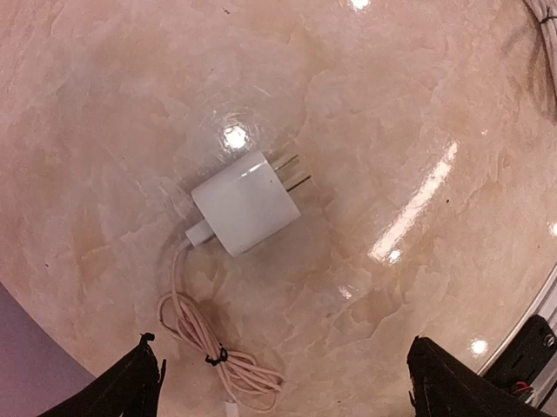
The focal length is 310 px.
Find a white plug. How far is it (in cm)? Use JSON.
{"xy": [244, 203], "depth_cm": 15.1}
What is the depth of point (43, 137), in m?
0.168
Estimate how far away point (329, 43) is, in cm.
16.9
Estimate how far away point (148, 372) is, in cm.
8.6
